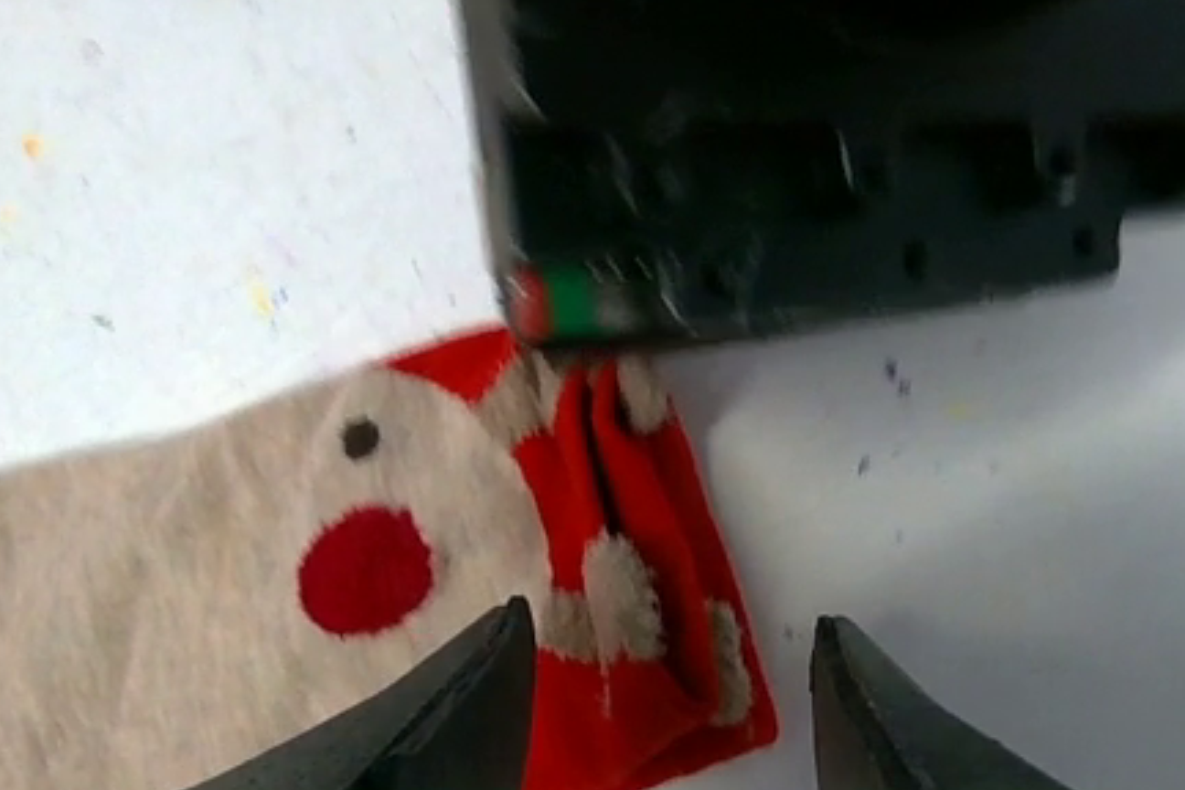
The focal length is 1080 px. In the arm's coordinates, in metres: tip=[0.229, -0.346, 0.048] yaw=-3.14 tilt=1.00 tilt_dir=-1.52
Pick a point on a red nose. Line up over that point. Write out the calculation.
Red nose: pixel (368, 563)
Spot straight below the gripper: (686, 636)
Error right in the picture ≈ -0.058 m
Error up in the picture ≈ 0.012 m
Picture right, in the arm's axes = (cos(yaw), sin(yaw)) = (cos(-3.14), sin(-3.14)) = (-1.000, -0.002)
Picture up, in the arm's axes = (-sin(yaw), cos(yaw)) = (0.002, -1.000)
Move = error right × picture right + error up × picture up = -0.058 × (-1.000, -0.002) + 0.012 × (0.002, -1.000) = (0.058, -0.012) m
Target = tip + move = (0.229, -0.346) + (0.058, -0.012) = (0.287, -0.358) m
Length of the move = √(0.058² + (-0.012)²) = 0.059 m
Lined up before moving (within 0.02 m)? 0.059 ≥ 0.02, so no
